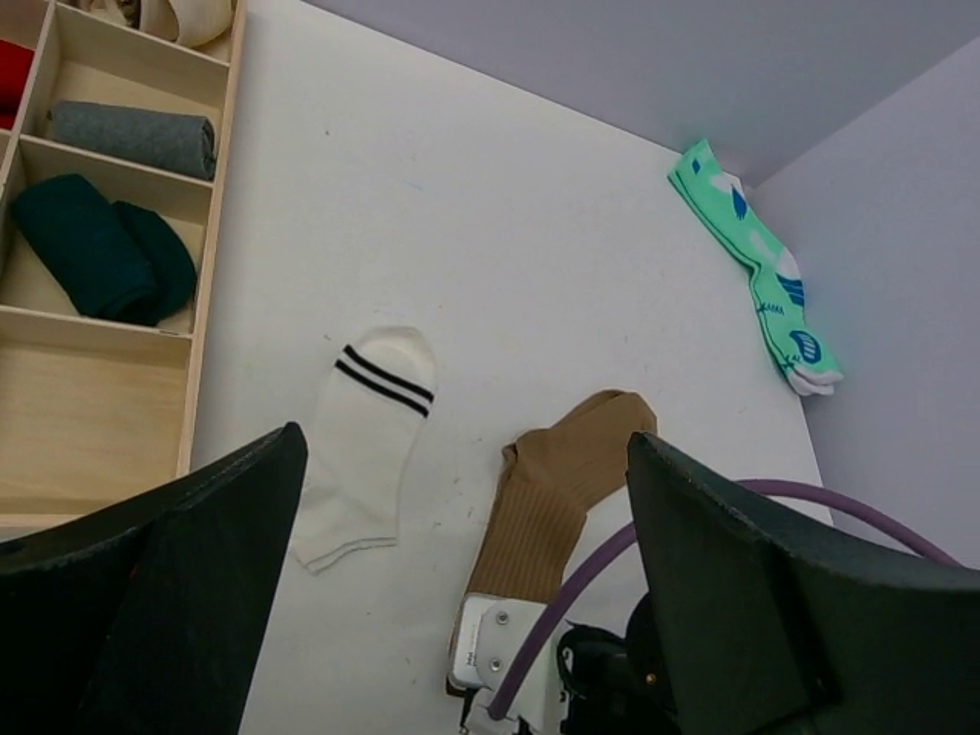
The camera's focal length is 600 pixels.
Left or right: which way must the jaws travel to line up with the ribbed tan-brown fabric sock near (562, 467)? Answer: right
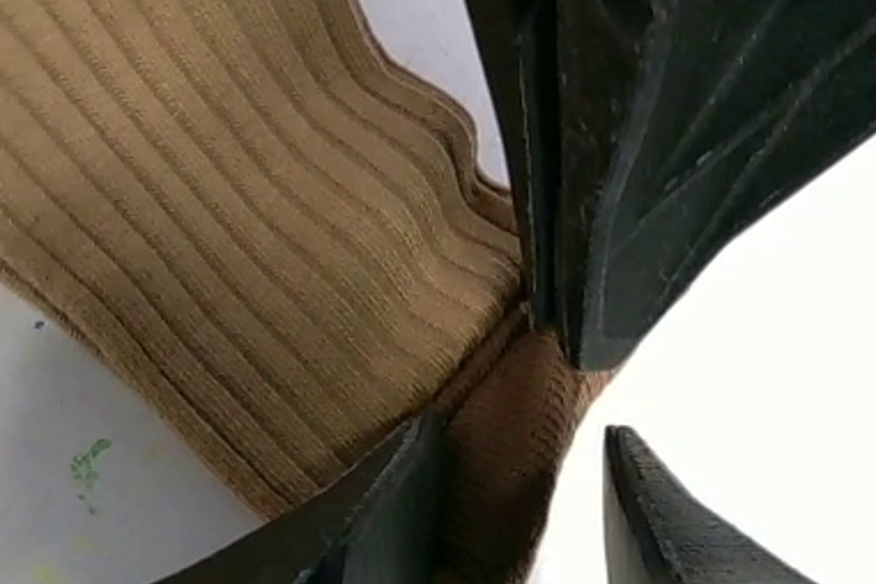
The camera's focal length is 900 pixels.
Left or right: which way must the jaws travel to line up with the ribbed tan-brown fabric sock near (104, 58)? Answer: left
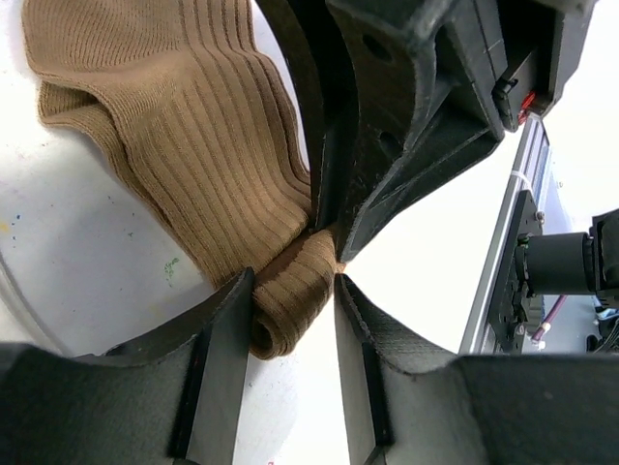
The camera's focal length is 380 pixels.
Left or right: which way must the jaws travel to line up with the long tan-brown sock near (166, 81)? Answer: left
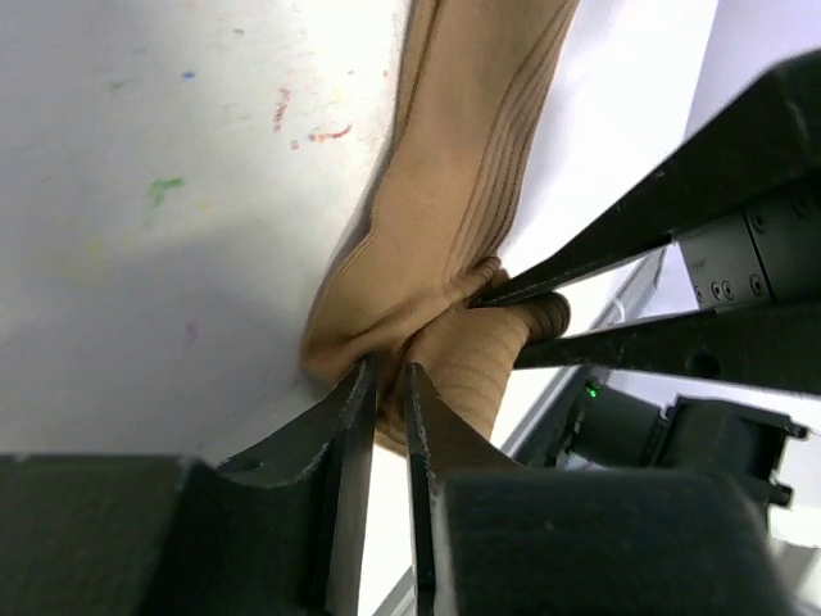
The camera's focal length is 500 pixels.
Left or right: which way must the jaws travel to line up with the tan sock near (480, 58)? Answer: right
